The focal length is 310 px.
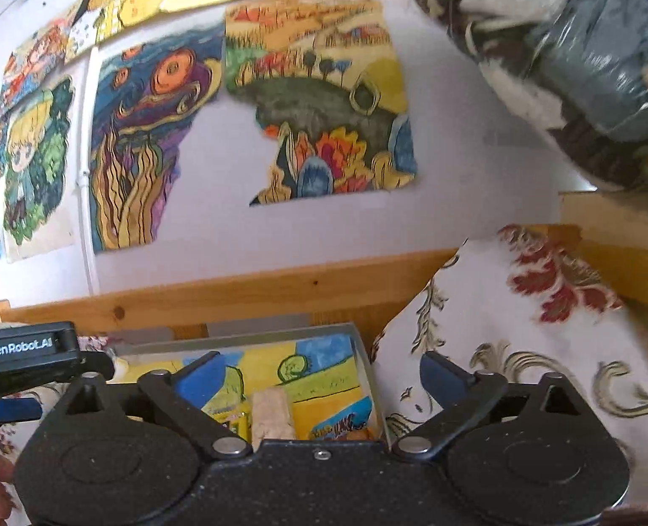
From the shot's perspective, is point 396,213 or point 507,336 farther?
point 396,213

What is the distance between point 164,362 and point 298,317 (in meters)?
0.196

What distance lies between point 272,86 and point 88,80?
385 millimetres

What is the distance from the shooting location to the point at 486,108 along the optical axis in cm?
41.5

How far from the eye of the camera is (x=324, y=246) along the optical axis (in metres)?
0.444

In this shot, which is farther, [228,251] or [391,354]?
[228,251]

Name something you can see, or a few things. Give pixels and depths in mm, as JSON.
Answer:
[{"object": "blue-topped packet", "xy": [347, 422], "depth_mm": 213}]

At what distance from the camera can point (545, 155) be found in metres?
0.418

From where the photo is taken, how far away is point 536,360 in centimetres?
16.0

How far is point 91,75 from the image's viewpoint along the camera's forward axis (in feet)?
1.305

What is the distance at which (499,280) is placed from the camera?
0.232 meters

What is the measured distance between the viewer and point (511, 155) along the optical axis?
424mm

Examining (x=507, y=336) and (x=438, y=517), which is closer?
(x=438, y=517)

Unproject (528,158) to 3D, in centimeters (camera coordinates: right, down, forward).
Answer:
(33.6, -17.7, 42.2)

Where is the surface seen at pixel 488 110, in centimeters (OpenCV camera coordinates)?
(26.2, -24.8, 41.5)

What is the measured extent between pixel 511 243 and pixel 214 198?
38.4 cm

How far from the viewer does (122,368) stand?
1.183 feet

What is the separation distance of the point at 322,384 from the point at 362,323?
3.86 inches
